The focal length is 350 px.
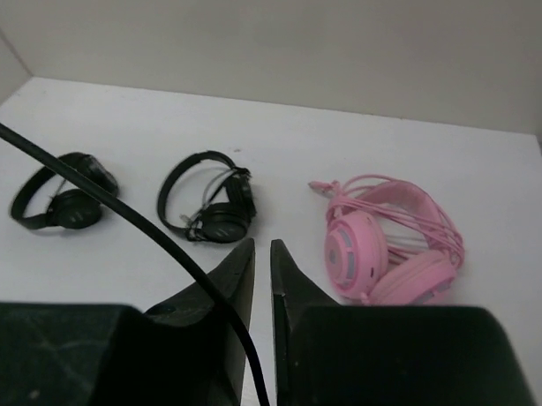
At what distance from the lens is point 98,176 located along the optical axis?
54.4 cm

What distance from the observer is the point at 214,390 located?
0.086 m

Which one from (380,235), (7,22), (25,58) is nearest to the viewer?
(380,235)

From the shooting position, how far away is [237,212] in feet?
1.563

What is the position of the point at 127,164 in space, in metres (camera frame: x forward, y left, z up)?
(0.630, 0.260, 0.070)

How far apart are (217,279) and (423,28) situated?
0.560 metres

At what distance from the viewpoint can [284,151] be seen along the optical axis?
62.2 cm

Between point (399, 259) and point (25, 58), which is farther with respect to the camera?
point (25, 58)

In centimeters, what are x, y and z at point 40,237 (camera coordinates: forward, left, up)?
(54.5, 36.4, -5.5)

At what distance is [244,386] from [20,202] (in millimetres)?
474

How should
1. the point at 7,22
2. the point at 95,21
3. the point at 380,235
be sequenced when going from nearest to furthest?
the point at 380,235
the point at 95,21
the point at 7,22

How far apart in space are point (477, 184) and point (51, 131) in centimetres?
79.8

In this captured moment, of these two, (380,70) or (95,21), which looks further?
(95,21)

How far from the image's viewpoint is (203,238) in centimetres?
50.1

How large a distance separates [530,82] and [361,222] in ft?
1.310

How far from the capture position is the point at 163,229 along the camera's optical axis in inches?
21.15

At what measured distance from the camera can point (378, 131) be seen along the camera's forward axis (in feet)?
2.095

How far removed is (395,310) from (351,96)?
66.2cm

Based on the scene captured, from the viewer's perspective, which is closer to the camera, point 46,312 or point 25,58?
point 46,312

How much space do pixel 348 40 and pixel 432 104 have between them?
0.641 feet

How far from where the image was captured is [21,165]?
646mm

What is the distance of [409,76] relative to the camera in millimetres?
583

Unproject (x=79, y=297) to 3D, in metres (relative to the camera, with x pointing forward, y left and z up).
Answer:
(0.480, 0.267, -0.132)
